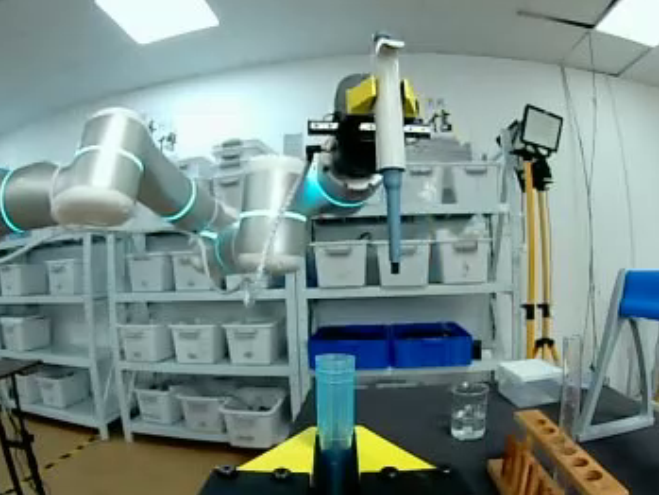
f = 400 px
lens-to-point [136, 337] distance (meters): 2.14
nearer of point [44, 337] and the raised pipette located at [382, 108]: raised pipette located at [382, 108]
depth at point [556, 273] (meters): 2.44
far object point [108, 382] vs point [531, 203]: point [108, 382]
